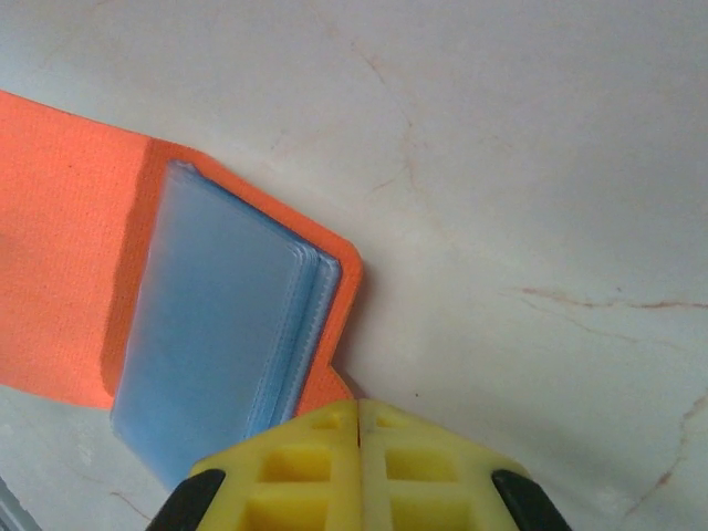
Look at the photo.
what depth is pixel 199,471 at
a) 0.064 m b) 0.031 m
a) 0.064 m
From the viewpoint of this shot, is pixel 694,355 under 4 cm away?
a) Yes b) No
b) No
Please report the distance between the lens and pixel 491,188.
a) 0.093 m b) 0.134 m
a) 0.093 m
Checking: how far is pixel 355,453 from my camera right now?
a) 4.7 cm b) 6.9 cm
b) 6.9 cm
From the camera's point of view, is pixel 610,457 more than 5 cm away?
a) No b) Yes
b) Yes
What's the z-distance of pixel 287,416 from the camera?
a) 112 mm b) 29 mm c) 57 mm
a) 112 mm
